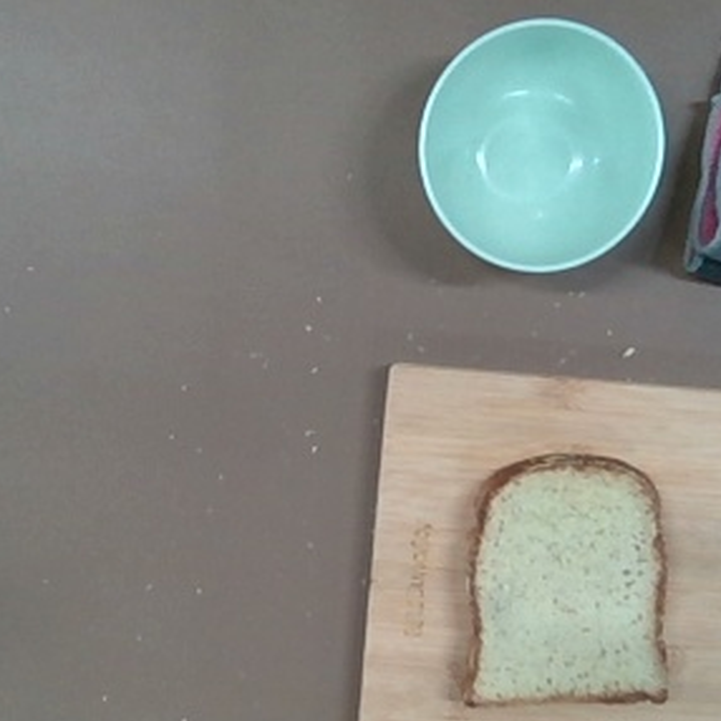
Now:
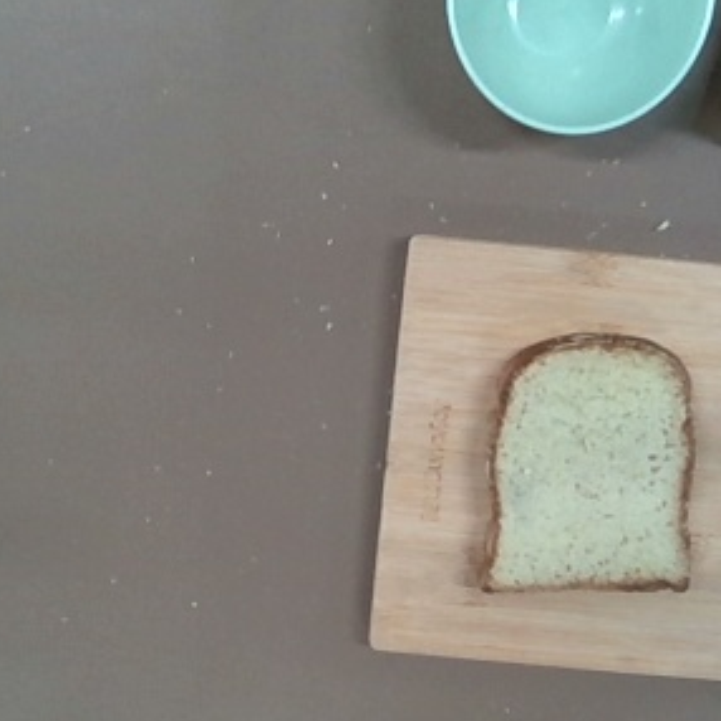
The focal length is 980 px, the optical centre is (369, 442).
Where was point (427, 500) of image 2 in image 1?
[410, 616]
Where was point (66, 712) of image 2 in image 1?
out of view
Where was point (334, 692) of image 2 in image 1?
out of view
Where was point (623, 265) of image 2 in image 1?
[592, 390]
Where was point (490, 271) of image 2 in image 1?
[466, 396]
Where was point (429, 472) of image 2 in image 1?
[412, 589]
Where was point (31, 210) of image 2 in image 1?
[33, 343]
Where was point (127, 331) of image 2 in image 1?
[121, 456]
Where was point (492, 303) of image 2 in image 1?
[469, 427]
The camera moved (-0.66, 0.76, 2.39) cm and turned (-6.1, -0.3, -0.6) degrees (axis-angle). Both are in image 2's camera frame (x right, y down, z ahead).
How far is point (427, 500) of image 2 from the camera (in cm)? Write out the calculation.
Same point in image 1: (410, 616)
Lens distortion: small
Corrected for the turn = (410, 616) rotated by (6.1, 0.3, 0.6) degrees = (413, 510)
Parallax in x = 413 - 427 = -14 px
Pixels from centre = 413 - 369 = 44 px
Depth = (focal length × move right - pixels from centre × move ahead) / parallax = (980 × (-0.66) - 44 × 2.39) / (-14) = (-646.8 - 105.16) / (-14) = -751.96 / (-14) = 53.7 cm
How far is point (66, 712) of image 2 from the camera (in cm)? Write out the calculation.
Same point in image 1: out of view, so can't triangulate
Depth ≈ 60.1 cm
